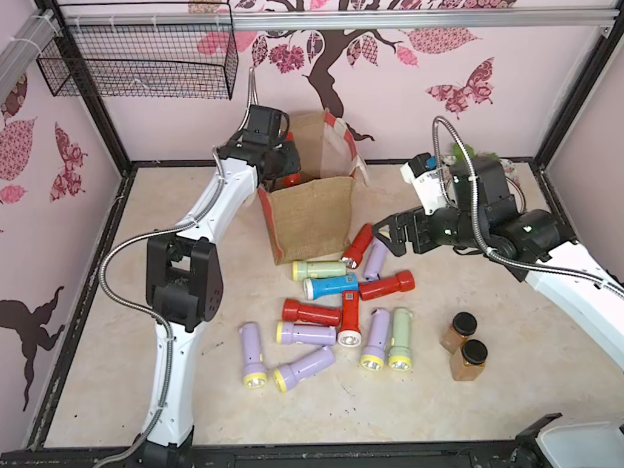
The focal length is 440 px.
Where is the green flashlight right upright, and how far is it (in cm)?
(400, 359), 85.3 cm
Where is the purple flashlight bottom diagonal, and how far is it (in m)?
(284, 377), 0.823 m
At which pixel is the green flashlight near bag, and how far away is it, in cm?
(302, 270), 97.3 cm
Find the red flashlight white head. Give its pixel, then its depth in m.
(350, 336), 0.886 m
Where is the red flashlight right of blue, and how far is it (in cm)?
(404, 280), 95.5 cm
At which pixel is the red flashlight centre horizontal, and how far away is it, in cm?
(293, 310), 91.4 cm
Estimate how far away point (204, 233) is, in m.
0.603
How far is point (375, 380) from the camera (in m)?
0.856
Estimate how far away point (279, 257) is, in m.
1.013
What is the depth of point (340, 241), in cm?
103.7
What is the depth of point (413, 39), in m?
1.017
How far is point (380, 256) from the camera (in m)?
1.013
